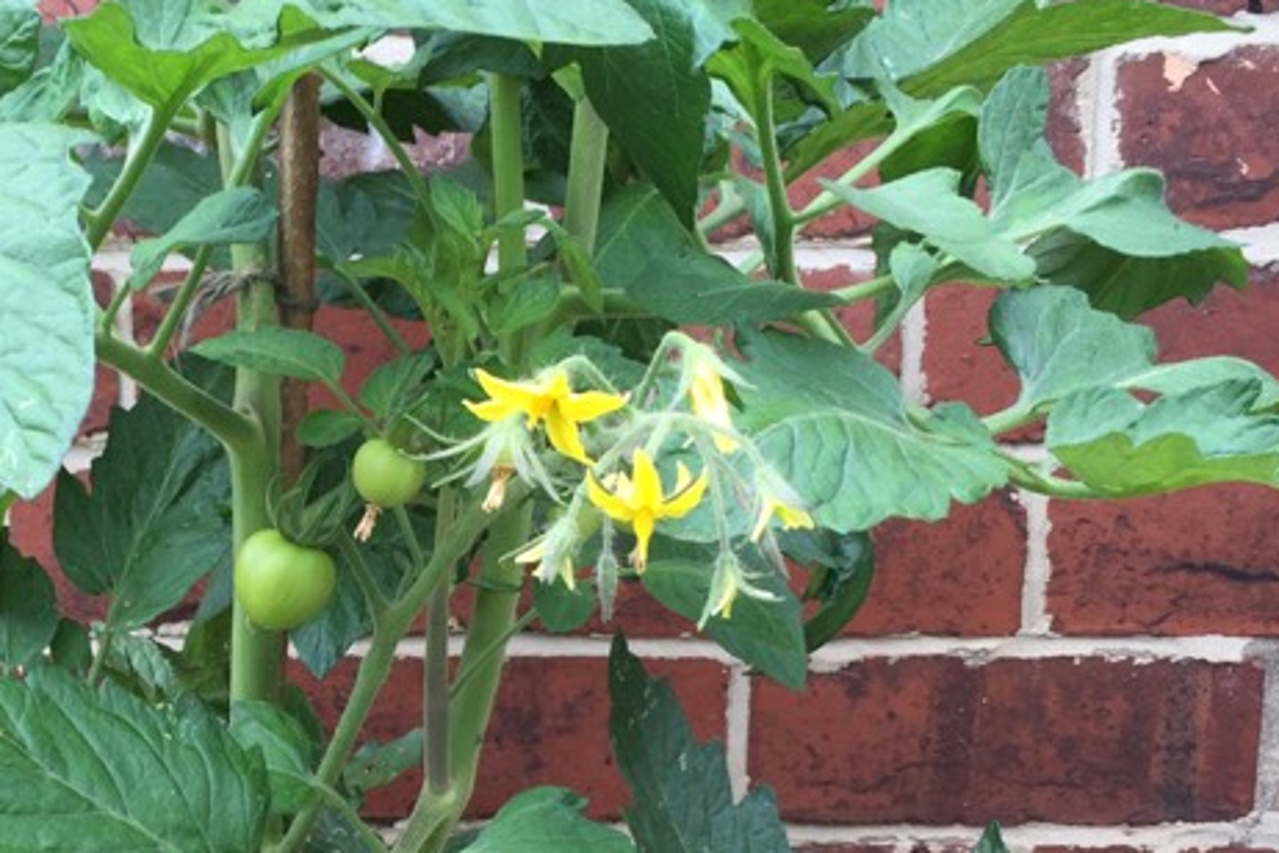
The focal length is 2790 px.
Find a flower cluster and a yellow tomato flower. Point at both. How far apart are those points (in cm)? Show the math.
Flower cluster: pixel (638, 472), depth ≈ 71.9 cm
Yellow tomato flower: pixel (546, 408), depth ≈ 74.3 cm
Offset across the image ≈ 2.7 cm
Depth offset = 74.3 - 71.9 = 2.4 cm
Distance = √(offset across the image² + depth offset²) = √(2.7² + 2.4²) = 3.6 cm
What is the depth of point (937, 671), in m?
1.30
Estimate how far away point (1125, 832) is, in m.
1.32
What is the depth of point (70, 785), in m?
0.83
